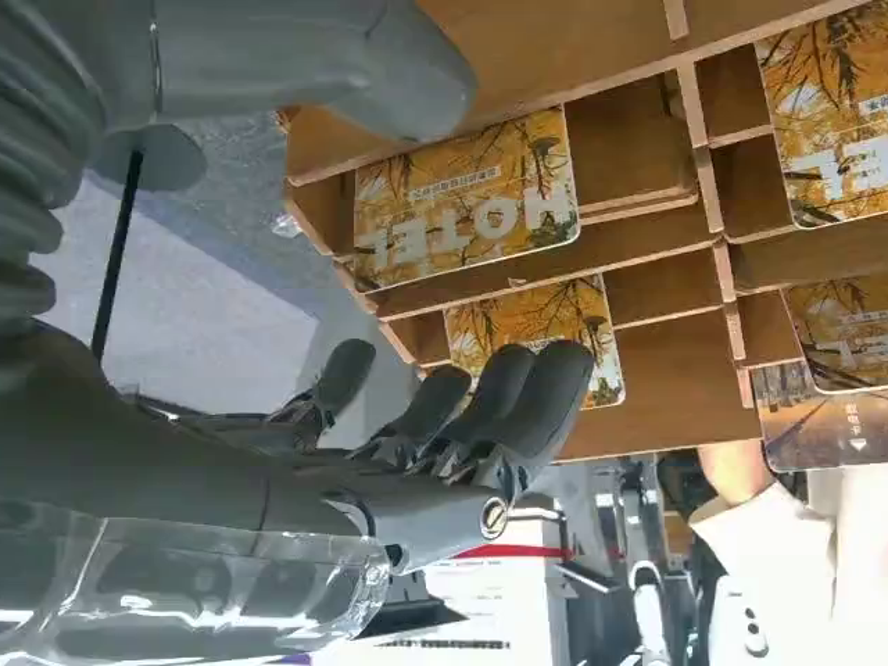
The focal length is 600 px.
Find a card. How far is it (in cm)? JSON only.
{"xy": [465, 204], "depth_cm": 13.9}
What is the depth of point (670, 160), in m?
0.15
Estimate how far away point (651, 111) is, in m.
0.16
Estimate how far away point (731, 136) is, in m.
0.14
